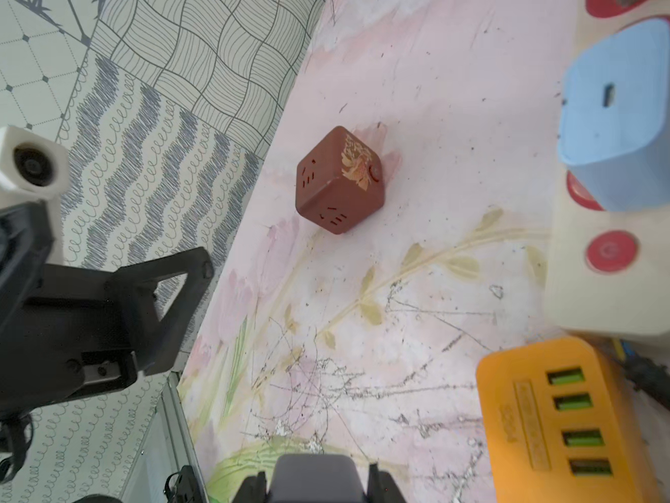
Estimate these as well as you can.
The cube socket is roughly 8.0 cm across.
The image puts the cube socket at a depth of 26.4 cm.
